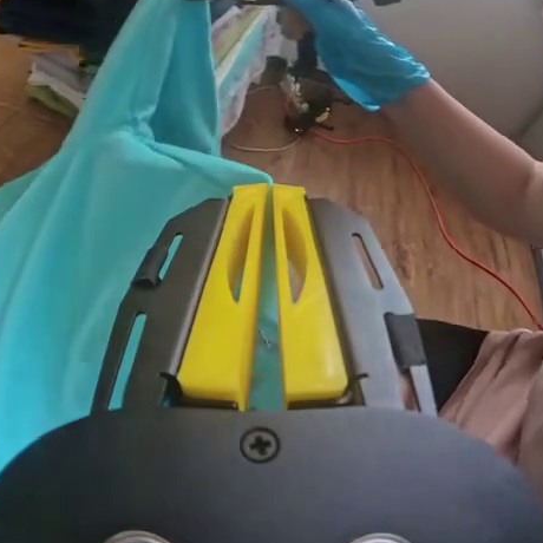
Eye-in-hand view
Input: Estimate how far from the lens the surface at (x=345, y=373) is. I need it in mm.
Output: 70mm.
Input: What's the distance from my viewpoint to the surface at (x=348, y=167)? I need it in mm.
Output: 1626mm.
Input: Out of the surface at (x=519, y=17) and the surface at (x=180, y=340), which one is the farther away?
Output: The surface at (x=519, y=17).
